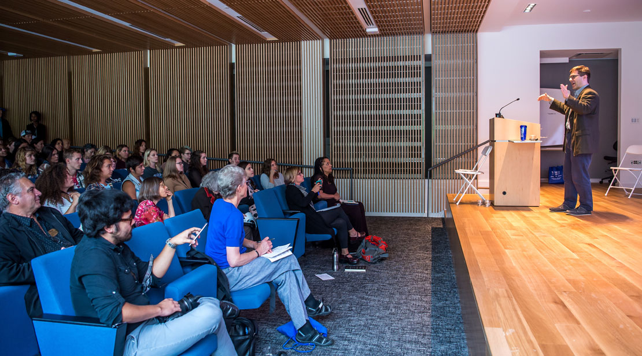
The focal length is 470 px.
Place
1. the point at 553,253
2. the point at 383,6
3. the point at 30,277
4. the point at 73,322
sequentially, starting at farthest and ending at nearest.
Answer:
the point at 383,6
the point at 553,253
the point at 30,277
the point at 73,322

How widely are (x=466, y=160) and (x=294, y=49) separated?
4.30m

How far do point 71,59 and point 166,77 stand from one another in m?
2.48

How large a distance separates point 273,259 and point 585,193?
454 cm

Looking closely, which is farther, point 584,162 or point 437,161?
point 437,161

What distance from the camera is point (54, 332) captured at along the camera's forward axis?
7.91 ft

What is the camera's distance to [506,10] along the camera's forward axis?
8398mm

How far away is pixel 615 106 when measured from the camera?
1184cm

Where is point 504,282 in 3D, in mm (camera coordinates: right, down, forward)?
(1340, 767, 3457)

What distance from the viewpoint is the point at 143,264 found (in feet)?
9.27

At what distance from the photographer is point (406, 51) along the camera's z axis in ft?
32.1

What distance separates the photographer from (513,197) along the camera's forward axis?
6887mm

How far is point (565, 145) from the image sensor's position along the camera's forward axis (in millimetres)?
6355

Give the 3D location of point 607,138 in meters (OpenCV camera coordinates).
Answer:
(7.26, -1.00, 11.98)

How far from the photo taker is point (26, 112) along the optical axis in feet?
37.6

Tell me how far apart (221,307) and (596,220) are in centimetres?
489

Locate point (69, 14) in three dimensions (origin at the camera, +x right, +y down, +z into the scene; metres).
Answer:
(-3.89, -2.53, 7.31)

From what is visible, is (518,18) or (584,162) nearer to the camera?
(584,162)

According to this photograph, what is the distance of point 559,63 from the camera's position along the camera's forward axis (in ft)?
38.9

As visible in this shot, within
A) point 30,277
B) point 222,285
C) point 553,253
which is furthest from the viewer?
point 553,253

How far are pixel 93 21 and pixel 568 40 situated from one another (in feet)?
29.3

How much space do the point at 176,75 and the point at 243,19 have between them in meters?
3.10

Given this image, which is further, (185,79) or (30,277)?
(185,79)
